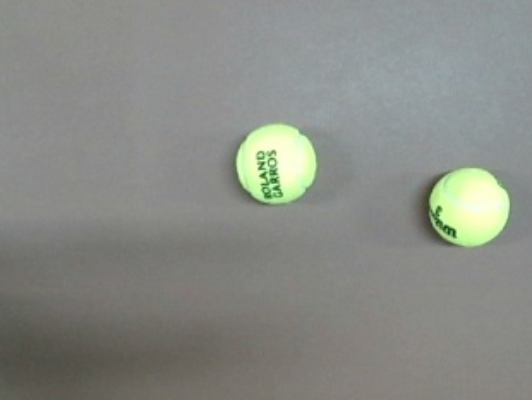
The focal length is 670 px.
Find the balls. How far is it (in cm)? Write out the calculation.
Pixel: (278, 163)
Edges: (235, 164), (316, 164)
Size in pixels = 316 - 235 = 81 px
True size ≈ 6.8 cm
Distance = focal length × true size / size in pixels = 670 × 6.8 / 81 = 56.2 cm
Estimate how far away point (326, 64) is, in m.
0.593
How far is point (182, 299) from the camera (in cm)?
63.1
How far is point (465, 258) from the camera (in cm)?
61.9
